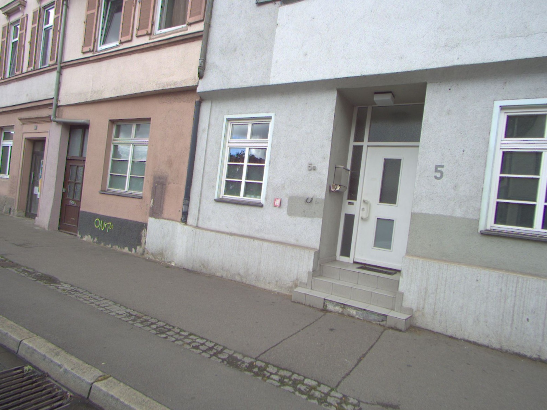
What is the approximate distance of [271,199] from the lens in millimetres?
6192

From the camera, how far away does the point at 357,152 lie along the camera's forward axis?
6.85m

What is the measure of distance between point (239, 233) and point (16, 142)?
382 inches

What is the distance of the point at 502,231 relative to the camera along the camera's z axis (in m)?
4.45

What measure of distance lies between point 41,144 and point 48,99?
6.83 feet

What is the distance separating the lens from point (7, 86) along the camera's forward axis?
39.5 feet

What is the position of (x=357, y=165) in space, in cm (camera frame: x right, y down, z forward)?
(185, -84, 751)

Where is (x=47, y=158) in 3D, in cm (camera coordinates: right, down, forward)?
(-679, -136, 1000)

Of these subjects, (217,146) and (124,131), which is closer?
(217,146)

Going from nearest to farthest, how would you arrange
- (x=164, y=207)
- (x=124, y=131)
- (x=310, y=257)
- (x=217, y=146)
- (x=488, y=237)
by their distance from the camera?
(x=488, y=237) → (x=310, y=257) → (x=217, y=146) → (x=164, y=207) → (x=124, y=131)

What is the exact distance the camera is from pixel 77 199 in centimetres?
960

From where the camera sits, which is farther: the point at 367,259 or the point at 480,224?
the point at 367,259

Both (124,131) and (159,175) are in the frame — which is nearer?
(159,175)

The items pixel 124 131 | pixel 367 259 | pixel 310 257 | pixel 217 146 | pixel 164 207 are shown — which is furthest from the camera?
pixel 124 131

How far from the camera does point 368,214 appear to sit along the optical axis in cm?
621

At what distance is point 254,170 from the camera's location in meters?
6.83

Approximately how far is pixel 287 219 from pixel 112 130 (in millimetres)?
5630

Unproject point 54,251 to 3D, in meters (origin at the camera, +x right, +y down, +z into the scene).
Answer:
(-4.74, 0.97, 7.16)

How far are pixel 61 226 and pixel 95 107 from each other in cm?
358

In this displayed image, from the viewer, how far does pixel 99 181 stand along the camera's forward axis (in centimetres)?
867

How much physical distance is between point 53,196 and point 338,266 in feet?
27.7

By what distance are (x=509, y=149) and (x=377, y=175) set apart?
206 cm

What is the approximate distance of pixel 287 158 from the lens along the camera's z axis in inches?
240
